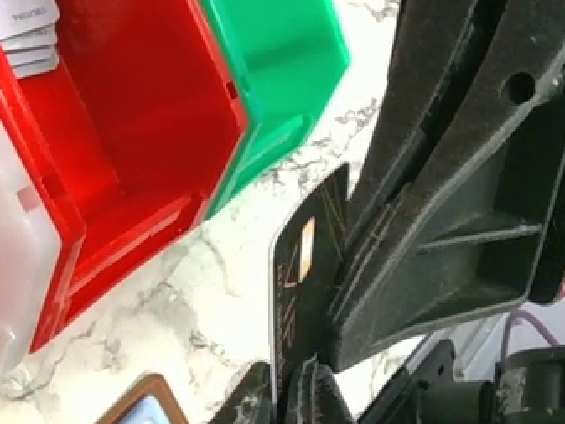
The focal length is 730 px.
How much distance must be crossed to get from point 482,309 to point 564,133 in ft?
0.170

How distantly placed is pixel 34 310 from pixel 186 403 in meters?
0.151

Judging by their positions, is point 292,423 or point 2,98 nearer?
point 292,423

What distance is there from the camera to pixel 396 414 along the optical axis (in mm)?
549

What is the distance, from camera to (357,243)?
0.169 m

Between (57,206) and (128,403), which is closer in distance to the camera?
(57,206)

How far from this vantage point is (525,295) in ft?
0.675

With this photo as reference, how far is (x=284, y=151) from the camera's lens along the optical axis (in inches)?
16.94

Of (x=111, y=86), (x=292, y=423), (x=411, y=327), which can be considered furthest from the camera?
(x=111, y=86)

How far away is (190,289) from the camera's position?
15.54 inches

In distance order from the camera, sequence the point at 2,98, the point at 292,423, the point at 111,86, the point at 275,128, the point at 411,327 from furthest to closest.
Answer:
the point at 275,128 → the point at 111,86 → the point at 2,98 → the point at 411,327 → the point at 292,423

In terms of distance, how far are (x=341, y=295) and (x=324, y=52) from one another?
11.10 inches

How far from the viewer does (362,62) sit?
2.062ft

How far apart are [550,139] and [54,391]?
0.749 ft

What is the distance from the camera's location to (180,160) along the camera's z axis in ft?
1.119

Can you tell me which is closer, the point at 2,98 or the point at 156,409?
the point at 2,98

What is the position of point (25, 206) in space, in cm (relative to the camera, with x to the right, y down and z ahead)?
(-7.6, -0.1, 22.3)

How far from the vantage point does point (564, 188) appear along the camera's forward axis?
200 mm

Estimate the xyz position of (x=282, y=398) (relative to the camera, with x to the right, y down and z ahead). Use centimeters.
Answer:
(0.0, 3.1, 11.8)

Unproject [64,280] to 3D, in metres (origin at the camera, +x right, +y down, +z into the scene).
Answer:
(-0.074, 0.024, 0.250)

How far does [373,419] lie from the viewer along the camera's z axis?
532 mm

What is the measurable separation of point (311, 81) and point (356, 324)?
28.6 centimetres

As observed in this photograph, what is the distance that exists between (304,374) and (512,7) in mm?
110
